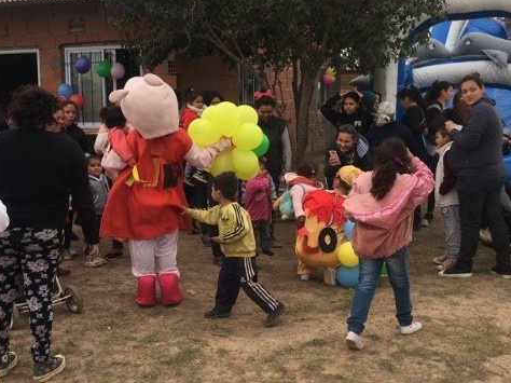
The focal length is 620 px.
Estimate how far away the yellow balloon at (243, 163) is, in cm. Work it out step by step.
Endpoints: (245, 151), (245, 181)
True size ~ 25.8 cm
Size in the image = 181 - 151 = 30 px
Distance = focal length * true size / size in the image = 620 * 25.8 / 30 = 533.2 cm
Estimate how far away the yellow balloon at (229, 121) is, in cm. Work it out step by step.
Endpoints: (228, 101), (228, 137)
True size ~ 30.6 cm
Size in the image = 137 - 101 = 36 px
Distance = focal length * true size / size in the image = 620 * 30.6 / 36 = 527.0 cm
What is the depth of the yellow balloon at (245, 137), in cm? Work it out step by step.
Endpoints: (231, 137), (264, 136)
True size ~ 28.1 cm
Size in the image = sqrt((264 - 231)**2 + (137 - 136)**2) = 33 px
Distance = focal length * true size / size in the image = 620 * 28.1 / 33 = 527.9 cm
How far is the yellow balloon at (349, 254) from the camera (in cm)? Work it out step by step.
Endpoints: (347, 241), (347, 267)
True size ~ 22.9 cm
Size in the image = 267 - 241 = 26 px
Distance = focal length * true size / size in the image = 620 * 22.9 / 26 = 546.1 cm
